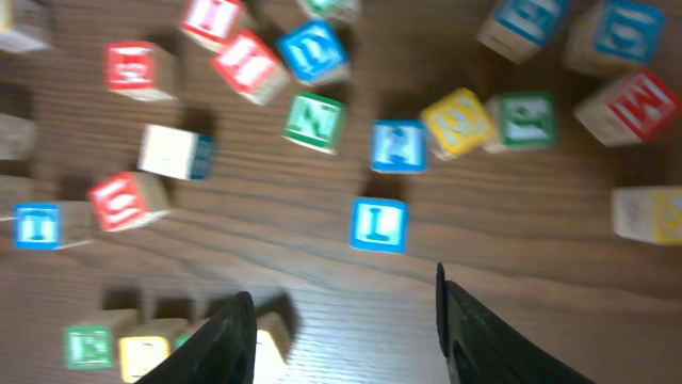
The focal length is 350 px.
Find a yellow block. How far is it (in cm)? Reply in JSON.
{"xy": [455, 118], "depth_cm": 20.0}
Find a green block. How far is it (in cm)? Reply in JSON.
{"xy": [315, 115], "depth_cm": 20.6}
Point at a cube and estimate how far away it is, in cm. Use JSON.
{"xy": [631, 110], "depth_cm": 19.1}
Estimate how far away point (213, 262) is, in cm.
24.5
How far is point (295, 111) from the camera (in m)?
0.207
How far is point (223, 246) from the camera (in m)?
0.245
